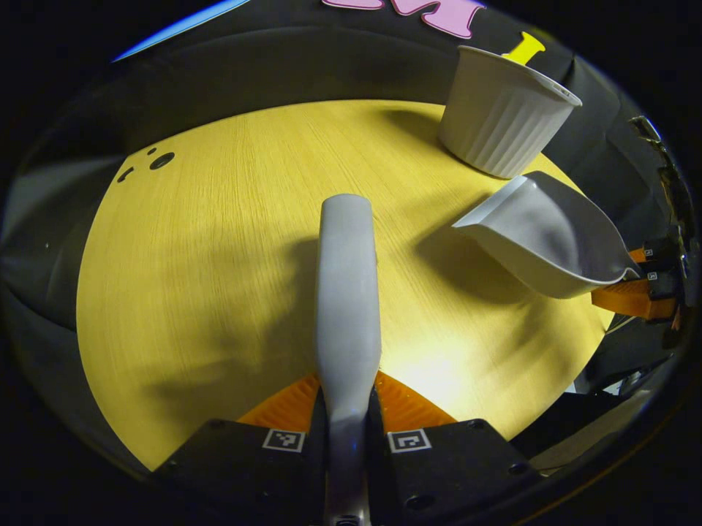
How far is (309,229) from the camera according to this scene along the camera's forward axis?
8.32 inches

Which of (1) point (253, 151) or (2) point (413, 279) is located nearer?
(2) point (413, 279)

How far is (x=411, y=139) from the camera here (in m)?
0.32

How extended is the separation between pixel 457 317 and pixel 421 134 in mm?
338

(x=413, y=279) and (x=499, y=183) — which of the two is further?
(x=499, y=183)

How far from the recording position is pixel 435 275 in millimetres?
203

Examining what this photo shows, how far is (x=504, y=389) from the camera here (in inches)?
6.07

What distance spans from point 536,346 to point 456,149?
327mm

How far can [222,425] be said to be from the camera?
6.0 cm

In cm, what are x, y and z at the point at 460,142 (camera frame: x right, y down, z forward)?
(16.6, -20.8, 28.3)

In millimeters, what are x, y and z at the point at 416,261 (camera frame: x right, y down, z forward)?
(60, -2, 207)

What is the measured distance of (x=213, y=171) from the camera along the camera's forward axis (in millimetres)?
236

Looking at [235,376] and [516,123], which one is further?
[516,123]

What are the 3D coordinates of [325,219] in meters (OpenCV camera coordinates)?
(-0.016, -0.032, 0.147)

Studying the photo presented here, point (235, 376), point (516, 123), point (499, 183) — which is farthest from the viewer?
point (499, 183)

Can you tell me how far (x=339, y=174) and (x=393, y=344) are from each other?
0.21 m

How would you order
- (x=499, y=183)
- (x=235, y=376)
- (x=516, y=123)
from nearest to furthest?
(x=235, y=376) → (x=516, y=123) → (x=499, y=183)

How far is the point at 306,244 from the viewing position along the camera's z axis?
203 mm

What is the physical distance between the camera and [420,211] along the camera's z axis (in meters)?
0.24

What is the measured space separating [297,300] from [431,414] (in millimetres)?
132

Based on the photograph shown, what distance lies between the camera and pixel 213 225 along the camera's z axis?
0.649 ft

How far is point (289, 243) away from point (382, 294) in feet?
0.31

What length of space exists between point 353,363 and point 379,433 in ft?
0.14
